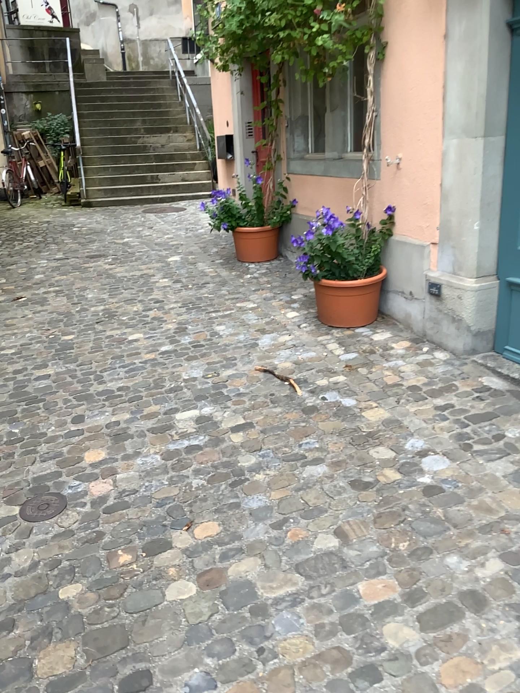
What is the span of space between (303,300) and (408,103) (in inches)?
65.0

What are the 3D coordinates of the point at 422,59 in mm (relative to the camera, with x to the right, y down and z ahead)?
(966, -1650, 3402)

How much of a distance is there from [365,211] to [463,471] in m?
2.24

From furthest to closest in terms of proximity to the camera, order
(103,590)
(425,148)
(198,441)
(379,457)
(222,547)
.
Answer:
(425,148)
(198,441)
(379,457)
(222,547)
(103,590)

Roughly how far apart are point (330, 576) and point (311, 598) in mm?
114

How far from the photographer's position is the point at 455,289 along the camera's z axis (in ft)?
11.4

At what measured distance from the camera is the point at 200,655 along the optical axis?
5.62 feet

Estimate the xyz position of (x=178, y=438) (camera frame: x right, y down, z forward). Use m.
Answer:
(-0.39, 0.49, 2.84)

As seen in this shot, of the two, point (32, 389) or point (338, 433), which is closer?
point (338, 433)

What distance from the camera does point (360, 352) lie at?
366cm

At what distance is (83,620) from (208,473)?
836mm

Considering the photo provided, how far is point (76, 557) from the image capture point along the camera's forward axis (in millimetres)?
2113

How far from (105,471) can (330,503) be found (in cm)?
102

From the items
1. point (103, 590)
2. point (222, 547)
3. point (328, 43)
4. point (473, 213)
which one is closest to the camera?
point (103, 590)

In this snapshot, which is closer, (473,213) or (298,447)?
(298,447)

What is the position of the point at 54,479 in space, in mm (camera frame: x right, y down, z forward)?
(-914, 627, 2572)

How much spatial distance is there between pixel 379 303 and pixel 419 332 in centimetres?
54

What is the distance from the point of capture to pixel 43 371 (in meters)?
3.63

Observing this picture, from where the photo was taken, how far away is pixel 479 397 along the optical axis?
3.04 m

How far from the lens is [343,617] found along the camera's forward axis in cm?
181

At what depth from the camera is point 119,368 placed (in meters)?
3.62

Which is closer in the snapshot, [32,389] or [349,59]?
[32,389]

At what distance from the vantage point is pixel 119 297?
4.85m
